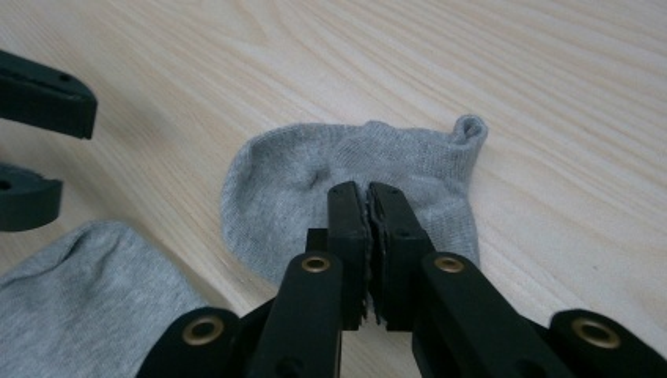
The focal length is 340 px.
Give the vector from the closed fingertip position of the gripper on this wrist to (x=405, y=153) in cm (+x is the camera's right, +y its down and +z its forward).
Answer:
(1.7, -1.9, 0.9)

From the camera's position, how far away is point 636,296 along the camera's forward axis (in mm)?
125

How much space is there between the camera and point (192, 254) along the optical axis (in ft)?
0.459

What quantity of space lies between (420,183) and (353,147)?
0.028m

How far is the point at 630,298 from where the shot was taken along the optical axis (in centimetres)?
12.5

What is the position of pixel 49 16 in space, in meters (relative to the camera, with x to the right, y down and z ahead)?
(-0.173, -0.105, 0.207)

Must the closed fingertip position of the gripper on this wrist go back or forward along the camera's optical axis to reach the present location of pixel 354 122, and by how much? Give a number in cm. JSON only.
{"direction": "forward", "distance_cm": 5.1}

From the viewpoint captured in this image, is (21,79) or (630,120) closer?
(21,79)

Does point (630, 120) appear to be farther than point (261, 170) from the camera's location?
Yes

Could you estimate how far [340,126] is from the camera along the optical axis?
13.6cm

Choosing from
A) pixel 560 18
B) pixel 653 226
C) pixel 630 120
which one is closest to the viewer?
pixel 653 226

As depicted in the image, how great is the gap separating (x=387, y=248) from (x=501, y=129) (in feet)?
0.371

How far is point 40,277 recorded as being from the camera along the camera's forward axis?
0.130 meters

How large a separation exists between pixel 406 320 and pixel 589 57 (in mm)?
179

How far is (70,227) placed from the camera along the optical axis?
0.148 metres

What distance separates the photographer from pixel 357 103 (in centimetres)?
16.8

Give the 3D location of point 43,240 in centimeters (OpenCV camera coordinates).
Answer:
(-12.4, 2.2, 14.6)

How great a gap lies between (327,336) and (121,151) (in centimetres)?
15.5

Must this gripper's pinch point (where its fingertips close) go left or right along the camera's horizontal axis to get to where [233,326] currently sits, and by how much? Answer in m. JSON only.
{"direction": "left", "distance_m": 0.026}

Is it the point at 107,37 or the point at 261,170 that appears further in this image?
the point at 107,37

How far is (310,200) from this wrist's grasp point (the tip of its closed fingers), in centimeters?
1.8

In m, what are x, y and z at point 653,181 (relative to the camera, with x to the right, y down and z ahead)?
(0.136, -0.003, 0.144)

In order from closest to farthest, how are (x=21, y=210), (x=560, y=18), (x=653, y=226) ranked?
(x=21, y=210)
(x=653, y=226)
(x=560, y=18)

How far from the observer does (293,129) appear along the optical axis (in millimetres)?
127

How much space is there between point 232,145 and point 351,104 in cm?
6.1

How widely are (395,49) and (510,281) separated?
0.126 meters

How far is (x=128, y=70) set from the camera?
185 millimetres
